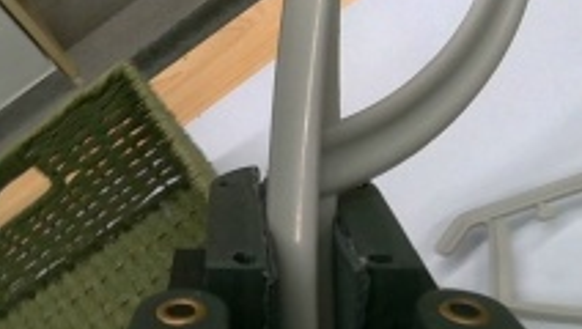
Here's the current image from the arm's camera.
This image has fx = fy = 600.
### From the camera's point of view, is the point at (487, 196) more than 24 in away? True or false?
false

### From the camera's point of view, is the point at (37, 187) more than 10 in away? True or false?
true

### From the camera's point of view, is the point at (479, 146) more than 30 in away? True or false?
false

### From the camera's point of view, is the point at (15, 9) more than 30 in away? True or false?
true

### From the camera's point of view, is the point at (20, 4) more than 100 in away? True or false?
false

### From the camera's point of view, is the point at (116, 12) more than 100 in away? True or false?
false

